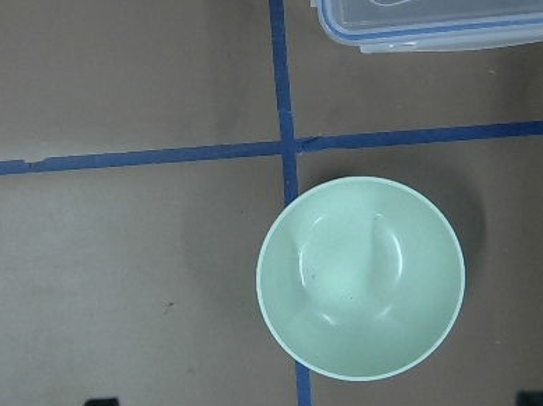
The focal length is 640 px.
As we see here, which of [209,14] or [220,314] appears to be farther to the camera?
[220,314]

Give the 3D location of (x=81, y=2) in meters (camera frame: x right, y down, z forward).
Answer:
(-0.135, -0.143, 0.450)

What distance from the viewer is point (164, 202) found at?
47.0 centimetres

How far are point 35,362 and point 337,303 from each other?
9.02 inches

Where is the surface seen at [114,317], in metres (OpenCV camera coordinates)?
(-0.116, 0.085, 0.482)

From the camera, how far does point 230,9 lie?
45.0cm

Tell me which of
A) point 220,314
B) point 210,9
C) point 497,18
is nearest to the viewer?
point 497,18

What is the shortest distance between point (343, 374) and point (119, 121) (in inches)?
9.25

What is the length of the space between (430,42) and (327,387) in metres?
0.263

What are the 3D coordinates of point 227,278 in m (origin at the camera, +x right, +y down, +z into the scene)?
(-0.032, 0.056, 0.478)

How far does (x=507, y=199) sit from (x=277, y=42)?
7.95 inches

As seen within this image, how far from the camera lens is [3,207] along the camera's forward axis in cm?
47.0

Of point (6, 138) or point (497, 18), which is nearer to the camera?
point (497, 18)

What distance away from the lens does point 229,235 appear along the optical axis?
0.473 meters

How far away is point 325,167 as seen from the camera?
0.466 m

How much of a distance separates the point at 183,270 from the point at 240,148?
100mm

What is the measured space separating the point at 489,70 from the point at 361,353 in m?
0.220

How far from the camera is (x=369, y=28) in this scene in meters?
0.376

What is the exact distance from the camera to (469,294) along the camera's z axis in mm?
479

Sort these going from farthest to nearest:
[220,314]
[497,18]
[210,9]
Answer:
[220,314] → [210,9] → [497,18]

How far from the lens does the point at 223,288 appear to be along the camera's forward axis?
18.85 inches

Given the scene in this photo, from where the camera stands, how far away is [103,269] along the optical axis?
0.476 metres
